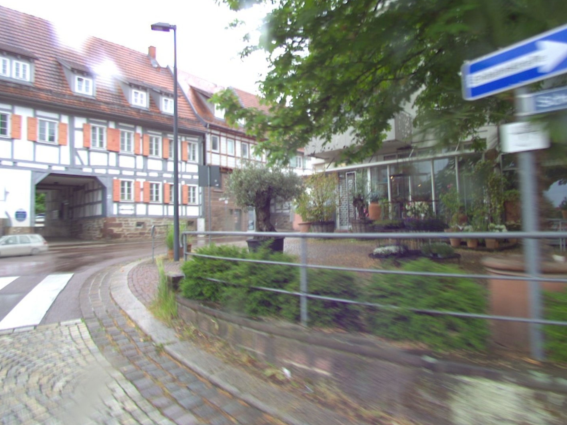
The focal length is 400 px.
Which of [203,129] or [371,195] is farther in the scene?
[203,129]

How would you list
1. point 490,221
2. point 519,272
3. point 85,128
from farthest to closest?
point 85,128, point 490,221, point 519,272

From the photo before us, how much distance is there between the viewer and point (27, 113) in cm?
1876

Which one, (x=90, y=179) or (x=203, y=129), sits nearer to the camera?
(x=90, y=179)

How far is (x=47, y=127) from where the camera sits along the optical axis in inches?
769

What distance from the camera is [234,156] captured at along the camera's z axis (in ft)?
95.5

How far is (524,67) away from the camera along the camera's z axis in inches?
114

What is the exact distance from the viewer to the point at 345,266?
27.1ft

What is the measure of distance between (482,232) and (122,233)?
18.5 meters

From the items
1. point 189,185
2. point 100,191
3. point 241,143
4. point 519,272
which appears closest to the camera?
point 519,272

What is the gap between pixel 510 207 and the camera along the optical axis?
12255 mm

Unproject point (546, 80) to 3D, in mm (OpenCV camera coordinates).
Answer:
(1814, -892, 2770)

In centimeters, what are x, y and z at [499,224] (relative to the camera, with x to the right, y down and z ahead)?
(655, 36, 1222)

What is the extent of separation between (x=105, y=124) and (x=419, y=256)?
19.5 meters

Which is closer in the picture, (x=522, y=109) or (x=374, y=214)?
(x=522, y=109)

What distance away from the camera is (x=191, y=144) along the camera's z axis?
1026 inches

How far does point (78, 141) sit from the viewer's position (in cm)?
2055

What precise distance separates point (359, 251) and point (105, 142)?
56.0 ft

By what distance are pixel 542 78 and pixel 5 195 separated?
2110cm

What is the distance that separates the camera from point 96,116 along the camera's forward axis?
834 inches

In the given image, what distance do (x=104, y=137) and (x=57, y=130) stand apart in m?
2.44

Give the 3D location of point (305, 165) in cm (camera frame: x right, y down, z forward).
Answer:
(202, -419, 3621)

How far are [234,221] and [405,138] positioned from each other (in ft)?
56.7
